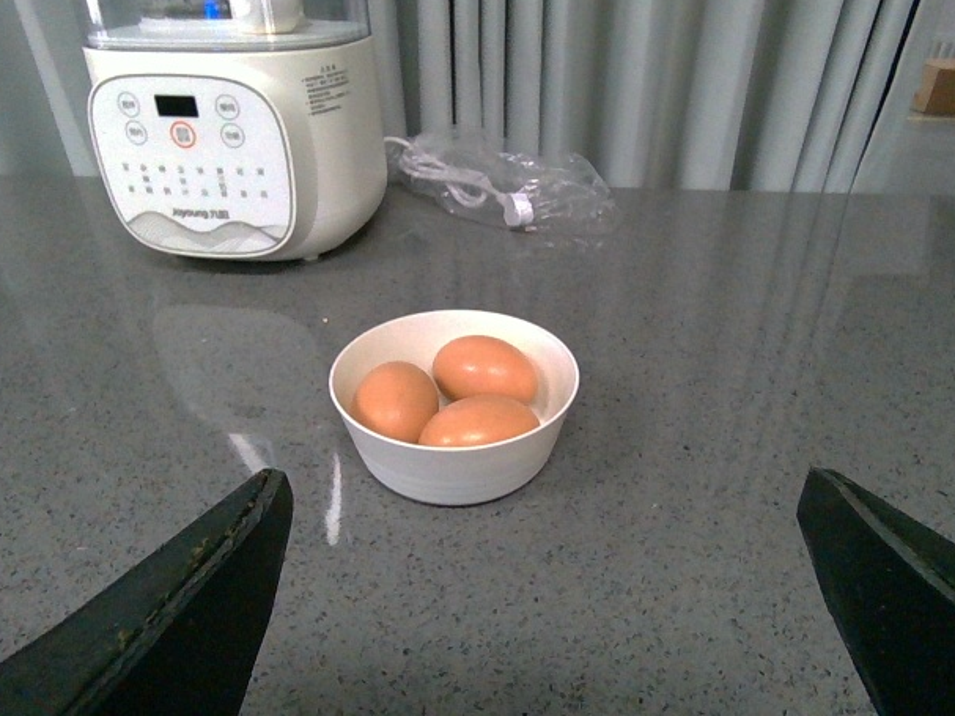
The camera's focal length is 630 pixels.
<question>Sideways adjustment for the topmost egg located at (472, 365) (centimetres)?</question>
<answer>1.4 cm left.</answer>
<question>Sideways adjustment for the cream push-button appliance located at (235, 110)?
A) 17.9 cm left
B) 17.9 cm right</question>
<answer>A</answer>
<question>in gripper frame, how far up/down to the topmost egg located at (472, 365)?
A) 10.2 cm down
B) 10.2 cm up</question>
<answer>A</answer>
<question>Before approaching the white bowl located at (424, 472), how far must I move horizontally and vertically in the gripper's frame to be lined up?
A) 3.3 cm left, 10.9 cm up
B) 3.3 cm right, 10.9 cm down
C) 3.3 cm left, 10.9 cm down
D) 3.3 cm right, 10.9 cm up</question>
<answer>C</answer>
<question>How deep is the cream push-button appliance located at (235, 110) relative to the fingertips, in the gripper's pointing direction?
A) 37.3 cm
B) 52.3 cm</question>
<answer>A</answer>
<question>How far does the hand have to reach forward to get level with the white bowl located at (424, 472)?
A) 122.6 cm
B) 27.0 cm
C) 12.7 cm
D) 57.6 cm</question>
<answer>C</answer>
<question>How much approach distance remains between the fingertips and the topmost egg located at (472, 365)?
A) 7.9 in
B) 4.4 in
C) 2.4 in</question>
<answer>A</answer>
